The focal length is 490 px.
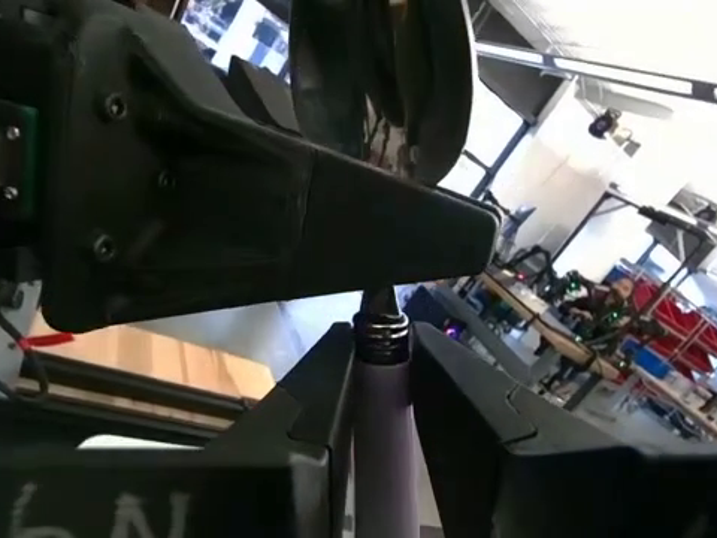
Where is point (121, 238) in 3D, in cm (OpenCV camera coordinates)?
(-4.6, -0.6, 9.4)

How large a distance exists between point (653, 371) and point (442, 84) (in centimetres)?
487.1

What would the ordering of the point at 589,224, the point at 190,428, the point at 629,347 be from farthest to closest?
1. the point at 589,224
2. the point at 629,347
3. the point at 190,428

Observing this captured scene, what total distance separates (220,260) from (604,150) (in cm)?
506.9

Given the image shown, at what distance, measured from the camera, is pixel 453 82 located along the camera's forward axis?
10.7 cm

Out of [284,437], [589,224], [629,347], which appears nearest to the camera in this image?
[284,437]

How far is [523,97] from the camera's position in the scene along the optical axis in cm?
494.8

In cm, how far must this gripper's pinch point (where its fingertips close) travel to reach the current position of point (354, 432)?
2.2

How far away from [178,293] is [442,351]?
0.055m

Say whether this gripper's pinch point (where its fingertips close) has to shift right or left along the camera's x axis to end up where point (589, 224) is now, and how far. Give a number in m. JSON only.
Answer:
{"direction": "right", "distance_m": 1.951}

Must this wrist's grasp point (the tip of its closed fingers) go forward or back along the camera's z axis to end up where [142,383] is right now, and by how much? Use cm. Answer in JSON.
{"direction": "forward", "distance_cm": 39.3}

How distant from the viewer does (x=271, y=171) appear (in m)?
0.093

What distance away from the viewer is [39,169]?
8.7 centimetres

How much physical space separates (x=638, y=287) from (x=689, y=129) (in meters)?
1.631

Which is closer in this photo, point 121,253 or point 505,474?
point 505,474

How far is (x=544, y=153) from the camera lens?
464.3cm

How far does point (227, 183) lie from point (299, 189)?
15 millimetres

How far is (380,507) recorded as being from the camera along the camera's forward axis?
94 millimetres

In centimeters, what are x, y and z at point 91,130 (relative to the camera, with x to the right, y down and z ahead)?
(-4.8, -2.5, 8.6)

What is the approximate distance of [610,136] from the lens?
452.2 centimetres

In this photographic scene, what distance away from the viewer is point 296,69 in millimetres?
122

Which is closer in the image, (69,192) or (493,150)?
(69,192)

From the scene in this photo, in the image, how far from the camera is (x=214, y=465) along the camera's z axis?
0.114ft

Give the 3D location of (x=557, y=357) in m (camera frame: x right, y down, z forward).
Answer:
(1.221, 0.545, 3.003)

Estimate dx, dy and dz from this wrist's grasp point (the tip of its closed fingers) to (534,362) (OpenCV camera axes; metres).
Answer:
(1.104, 0.574, 2.997)

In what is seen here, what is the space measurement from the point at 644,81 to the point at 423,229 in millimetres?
4839
